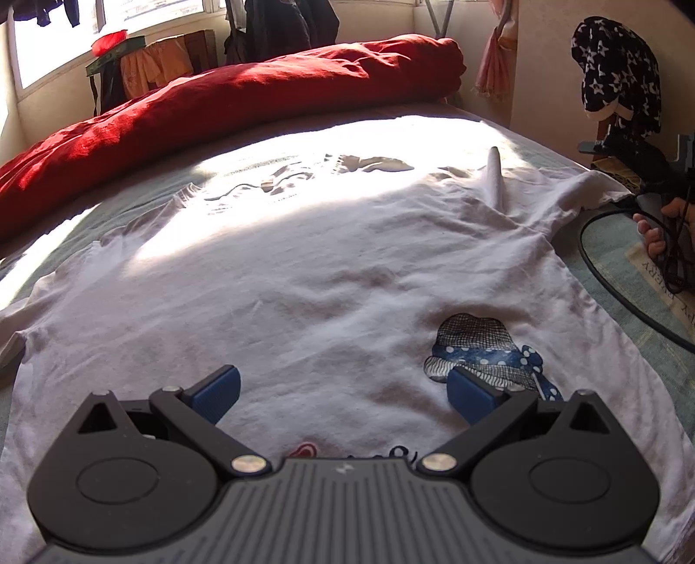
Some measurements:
depth from camera for pixel (123, 73)
In cm, please. Format: JSON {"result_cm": 107.6}
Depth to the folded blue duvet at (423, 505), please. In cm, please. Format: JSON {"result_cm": null}
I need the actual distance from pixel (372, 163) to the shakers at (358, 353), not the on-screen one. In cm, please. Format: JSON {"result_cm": null}
Point to a red duvet. Format: JSON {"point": [243, 104]}
